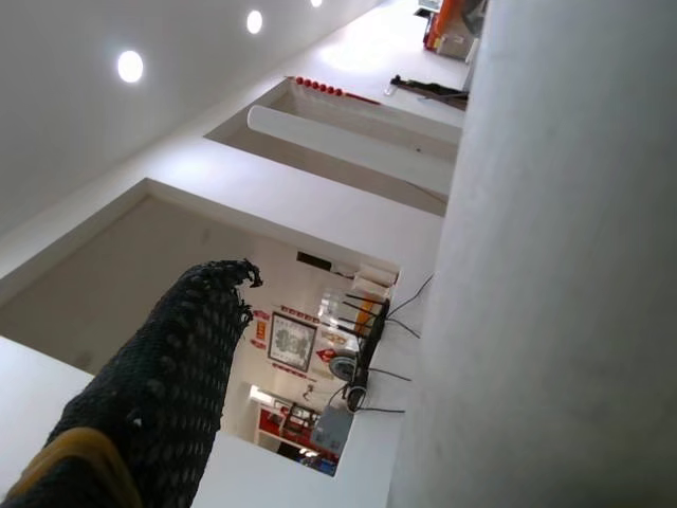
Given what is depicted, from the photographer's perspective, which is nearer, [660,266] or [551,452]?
[660,266]

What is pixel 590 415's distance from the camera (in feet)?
0.25

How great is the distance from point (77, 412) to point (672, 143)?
88 millimetres

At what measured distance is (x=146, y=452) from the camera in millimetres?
61

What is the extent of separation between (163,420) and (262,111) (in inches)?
18.48

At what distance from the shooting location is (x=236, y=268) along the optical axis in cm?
9.5

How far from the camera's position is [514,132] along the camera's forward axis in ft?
0.23

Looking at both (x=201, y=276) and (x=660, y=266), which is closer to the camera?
(x=660, y=266)

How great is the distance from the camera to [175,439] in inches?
2.64

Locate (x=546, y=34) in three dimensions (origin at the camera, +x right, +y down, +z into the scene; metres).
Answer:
(0.032, -0.033, 0.065)

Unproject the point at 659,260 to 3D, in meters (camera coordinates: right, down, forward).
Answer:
(0.045, 0.001, 0.060)

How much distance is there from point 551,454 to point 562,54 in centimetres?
7.0

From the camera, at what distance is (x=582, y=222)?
0.06 metres

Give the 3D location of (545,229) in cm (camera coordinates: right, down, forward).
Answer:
(3.3, -0.4, 6.9)

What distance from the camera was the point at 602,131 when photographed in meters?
0.06

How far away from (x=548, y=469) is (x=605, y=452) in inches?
0.42

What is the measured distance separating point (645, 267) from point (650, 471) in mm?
39

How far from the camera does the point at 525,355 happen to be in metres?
0.07

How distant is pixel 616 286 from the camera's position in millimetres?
64

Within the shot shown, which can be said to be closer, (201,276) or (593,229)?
(593,229)
